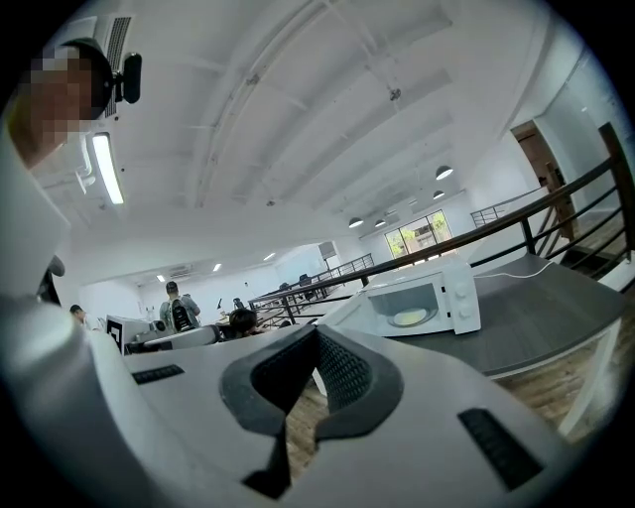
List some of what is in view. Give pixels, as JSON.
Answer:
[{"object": "plate", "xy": [409, 317]}, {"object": "microwave", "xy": [422, 297]}]

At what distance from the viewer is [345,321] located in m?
0.51

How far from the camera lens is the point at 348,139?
2576 mm

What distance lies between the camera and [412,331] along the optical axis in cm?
45.6

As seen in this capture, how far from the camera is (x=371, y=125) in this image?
88.77 inches

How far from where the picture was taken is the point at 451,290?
1.168ft
